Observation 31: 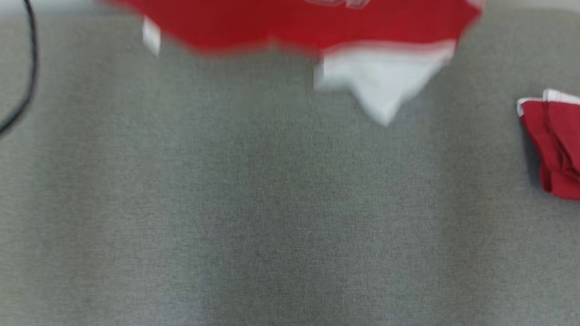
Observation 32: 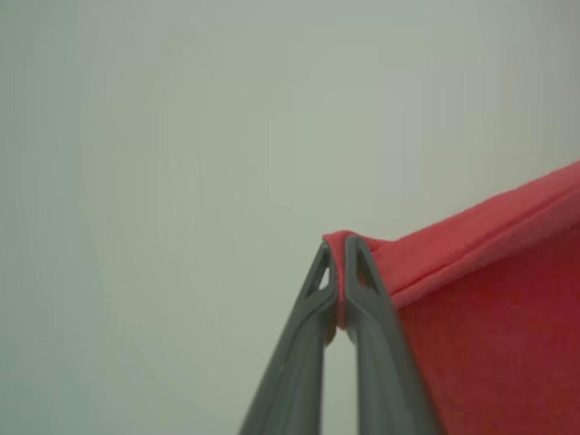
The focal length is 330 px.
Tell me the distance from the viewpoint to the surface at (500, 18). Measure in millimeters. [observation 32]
Around 451 mm.
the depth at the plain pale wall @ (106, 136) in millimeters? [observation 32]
Around 444 mm.
